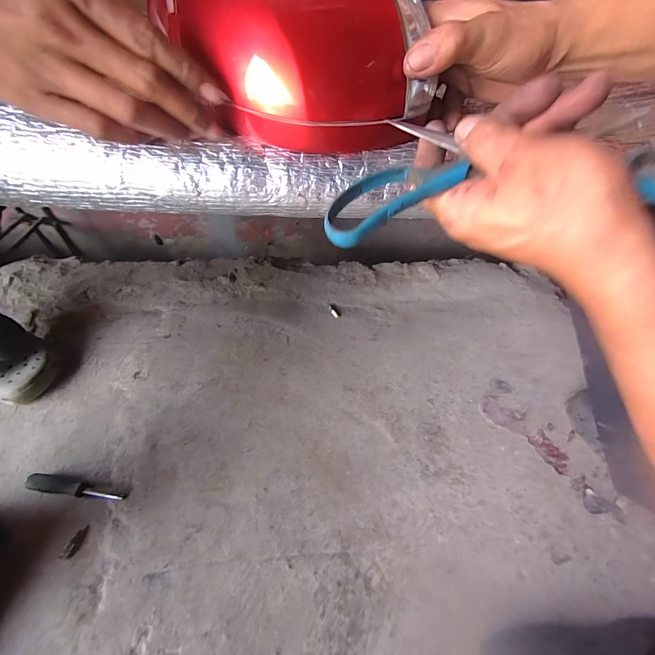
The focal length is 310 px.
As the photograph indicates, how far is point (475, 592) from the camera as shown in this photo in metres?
0.407

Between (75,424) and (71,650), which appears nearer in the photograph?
(71,650)

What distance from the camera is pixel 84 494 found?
0.474 m

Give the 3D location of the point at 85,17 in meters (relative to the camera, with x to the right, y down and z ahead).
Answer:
(-0.134, -0.172, 0.173)

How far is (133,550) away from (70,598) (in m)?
0.083

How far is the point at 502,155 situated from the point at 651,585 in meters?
0.599

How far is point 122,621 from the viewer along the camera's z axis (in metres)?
0.389

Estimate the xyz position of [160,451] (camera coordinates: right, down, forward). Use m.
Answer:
(-0.277, 0.206, 0.517)

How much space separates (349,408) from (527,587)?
13.32 inches

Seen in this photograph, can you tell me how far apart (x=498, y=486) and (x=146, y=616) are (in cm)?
52.1

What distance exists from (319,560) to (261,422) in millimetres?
223

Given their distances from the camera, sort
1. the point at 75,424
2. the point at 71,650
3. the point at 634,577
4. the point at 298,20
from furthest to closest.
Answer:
the point at 75,424, the point at 634,577, the point at 71,650, the point at 298,20

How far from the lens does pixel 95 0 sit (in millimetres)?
171

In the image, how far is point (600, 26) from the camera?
212 millimetres

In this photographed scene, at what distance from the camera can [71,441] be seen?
532 millimetres

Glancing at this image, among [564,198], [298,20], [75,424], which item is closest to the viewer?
[564,198]

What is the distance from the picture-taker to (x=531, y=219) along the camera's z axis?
16.2 centimetres

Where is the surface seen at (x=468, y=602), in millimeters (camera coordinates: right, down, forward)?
(181, 353, 400)

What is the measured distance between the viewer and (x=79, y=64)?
18.0 centimetres

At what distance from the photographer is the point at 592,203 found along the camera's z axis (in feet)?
0.493

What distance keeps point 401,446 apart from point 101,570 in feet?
1.524

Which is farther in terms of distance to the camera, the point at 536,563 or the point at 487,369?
the point at 487,369

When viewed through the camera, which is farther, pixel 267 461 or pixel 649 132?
pixel 267 461
